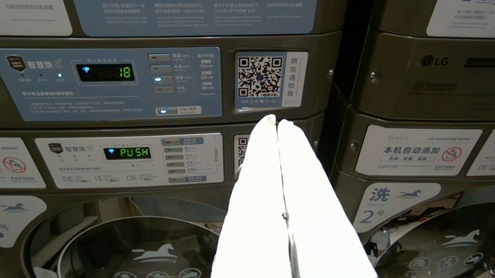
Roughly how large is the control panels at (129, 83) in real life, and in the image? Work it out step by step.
Actual span: about 27.9 cm
Edges: (4, 84), (220, 83)
Apparent span = sqrt((220 - 4)^2 + (84 - 83)^2) = 216 px
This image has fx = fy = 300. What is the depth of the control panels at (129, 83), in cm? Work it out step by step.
Depth = focal length * actual span / apparent span = 300 * 27.9 / 216 = 38.8 cm
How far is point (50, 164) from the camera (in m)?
0.470
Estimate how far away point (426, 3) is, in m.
0.375
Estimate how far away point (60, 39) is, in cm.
35.7
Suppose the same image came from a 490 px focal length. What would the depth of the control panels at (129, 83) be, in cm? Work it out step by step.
Depth = focal length * actual span / apparent span = 490 * 27.9 / 216 = 63.3 cm
